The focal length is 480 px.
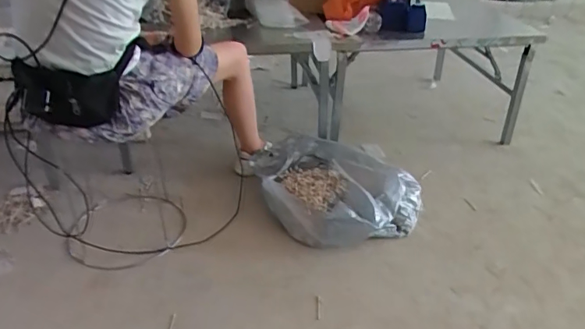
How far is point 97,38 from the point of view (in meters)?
1.008

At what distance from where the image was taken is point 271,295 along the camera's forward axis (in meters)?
1.261

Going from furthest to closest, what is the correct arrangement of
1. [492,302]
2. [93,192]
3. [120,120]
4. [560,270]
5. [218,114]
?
1. [218,114]
2. [93,192]
3. [560,270]
4. [492,302]
5. [120,120]

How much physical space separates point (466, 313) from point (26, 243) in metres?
1.285

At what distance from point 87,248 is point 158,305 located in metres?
0.295

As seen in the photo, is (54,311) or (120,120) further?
(54,311)

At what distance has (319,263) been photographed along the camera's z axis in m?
1.364

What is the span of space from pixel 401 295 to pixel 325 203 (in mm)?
358

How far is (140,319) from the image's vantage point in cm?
120.2

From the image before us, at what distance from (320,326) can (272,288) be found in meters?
0.171

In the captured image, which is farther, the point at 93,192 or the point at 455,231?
the point at 93,192

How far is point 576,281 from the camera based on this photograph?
4.628 feet

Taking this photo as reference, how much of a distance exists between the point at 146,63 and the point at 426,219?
961mm

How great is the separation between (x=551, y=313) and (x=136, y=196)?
1365 mm

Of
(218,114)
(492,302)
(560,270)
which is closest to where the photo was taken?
(492,302)

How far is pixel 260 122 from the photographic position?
2102 millimetres

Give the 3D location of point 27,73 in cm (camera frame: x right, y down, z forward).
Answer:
(-55.9, -19.2, 100.5)

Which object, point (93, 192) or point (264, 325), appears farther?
point (93, 192)

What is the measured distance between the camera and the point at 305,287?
1278 millimetres

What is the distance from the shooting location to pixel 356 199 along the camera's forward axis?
1.447m

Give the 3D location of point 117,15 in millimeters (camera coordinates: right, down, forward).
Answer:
(-373, -318, 1014)

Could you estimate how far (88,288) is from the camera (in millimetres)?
1282

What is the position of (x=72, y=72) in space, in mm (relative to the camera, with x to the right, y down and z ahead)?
(-477, -200, 1030)
